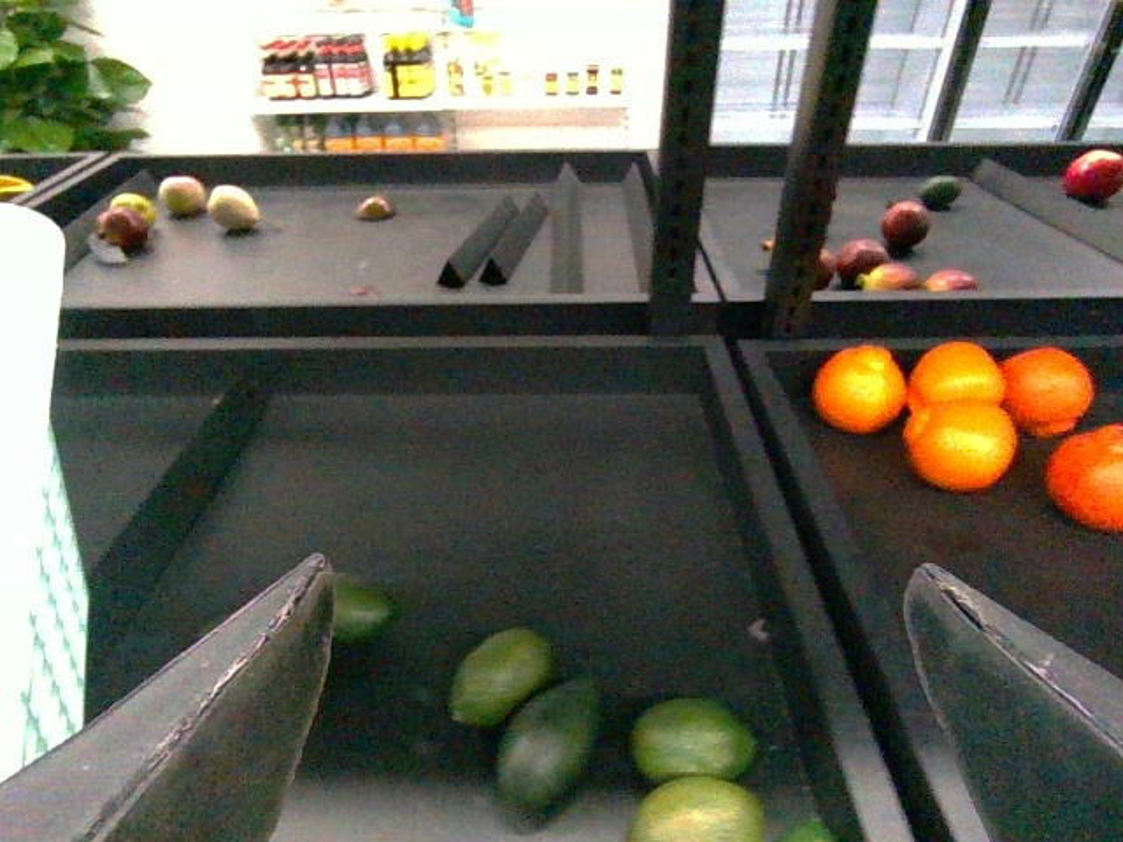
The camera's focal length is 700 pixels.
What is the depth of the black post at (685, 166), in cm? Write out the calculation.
Actual size ≈ 5.0 cm
Edges: (659, 164), (706, 169)
Size in pixels = √((706 - 659)² + (169 - 164)²) = 47 px
Depth = focal length × actual size / size in pixels = 700 × 5.0 / 47 = 74.5 cm
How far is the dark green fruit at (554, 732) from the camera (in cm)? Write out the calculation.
Actual size ≈ 9.3 cm
Edges: (516, 809), (580, 680)
Size in pixels = √((580 - 516)² + (809 - 680)²) = 144 px
Depth = focal length × actual size / size in pixels = 700 × 9.3 / 144 = 45.2 cm
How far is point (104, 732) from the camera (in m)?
0.07
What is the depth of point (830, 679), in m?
0.47
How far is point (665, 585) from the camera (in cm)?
63.3
